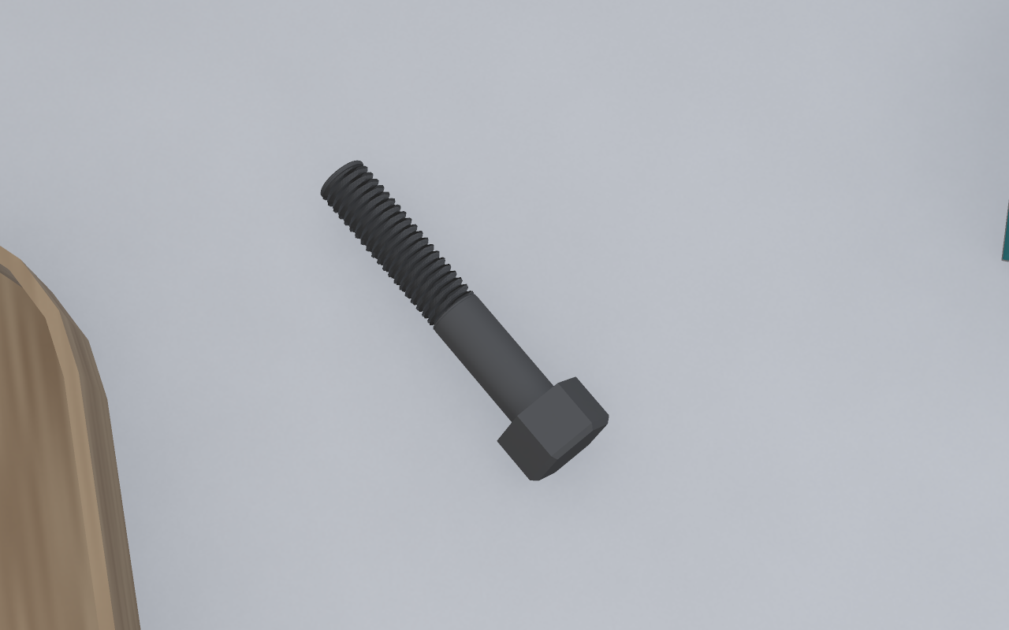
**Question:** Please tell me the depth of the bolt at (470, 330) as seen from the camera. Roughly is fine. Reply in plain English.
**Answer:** The depth of the bolt at (470, 330) is 29 centimetres.

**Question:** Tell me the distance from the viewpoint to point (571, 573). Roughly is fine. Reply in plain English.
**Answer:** The photo places point (571, 573) at a depth of 29 centimetres.

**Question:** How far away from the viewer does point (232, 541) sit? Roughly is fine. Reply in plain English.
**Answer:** Looking through the camera, point (232, 541) is about 29 centimetres away.

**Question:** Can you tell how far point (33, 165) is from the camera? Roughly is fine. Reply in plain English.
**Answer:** The z-distance from the camera to point (33, 165) is 31 centimetres.

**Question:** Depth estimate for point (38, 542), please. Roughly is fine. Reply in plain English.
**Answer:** From the lens, point (38, 542) is about 29 centimetres away.

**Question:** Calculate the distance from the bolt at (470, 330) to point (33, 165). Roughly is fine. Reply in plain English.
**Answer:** A straight line from the bolt at (470, 330) to point (33, 165) would be 9 centimetres long.

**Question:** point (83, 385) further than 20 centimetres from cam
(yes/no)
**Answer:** Yes

